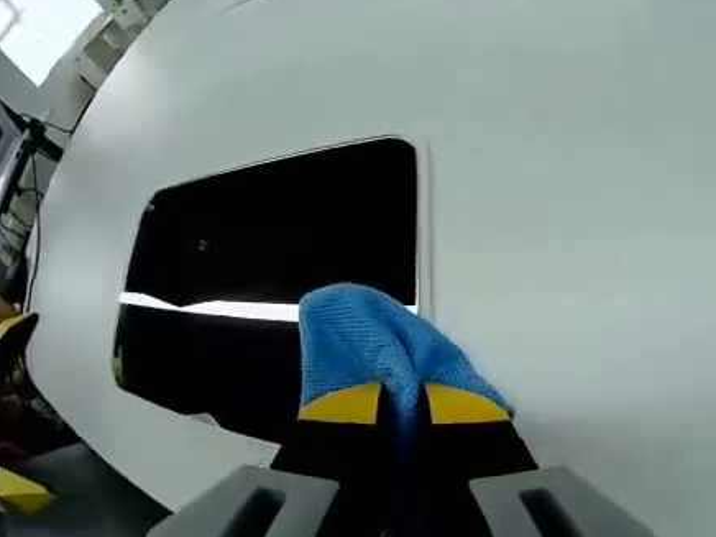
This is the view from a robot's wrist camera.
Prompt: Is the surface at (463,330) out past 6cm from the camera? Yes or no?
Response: yes

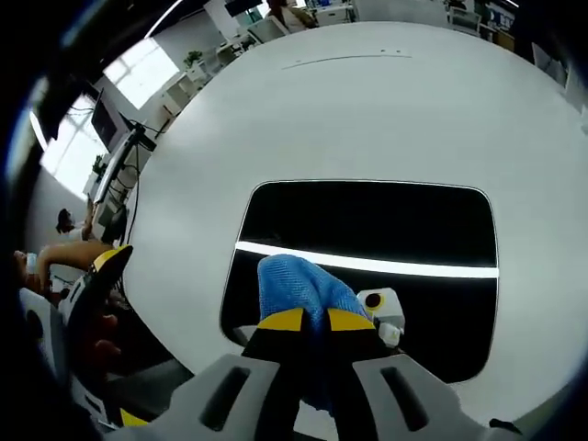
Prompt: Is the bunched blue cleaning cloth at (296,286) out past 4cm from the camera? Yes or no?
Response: yes

